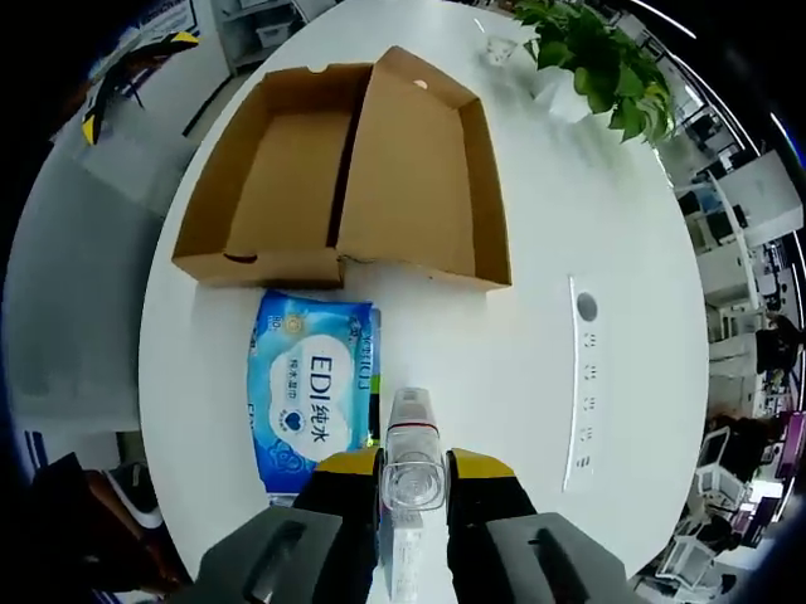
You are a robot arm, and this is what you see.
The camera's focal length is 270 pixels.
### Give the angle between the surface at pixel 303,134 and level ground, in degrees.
~0 deg

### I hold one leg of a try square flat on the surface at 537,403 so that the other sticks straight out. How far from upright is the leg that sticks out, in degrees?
~0 deg

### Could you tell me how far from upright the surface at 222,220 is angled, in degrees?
~2 deg

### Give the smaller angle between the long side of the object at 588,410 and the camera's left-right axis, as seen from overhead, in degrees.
~89 deg

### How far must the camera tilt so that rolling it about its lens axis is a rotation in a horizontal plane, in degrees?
~14 deg

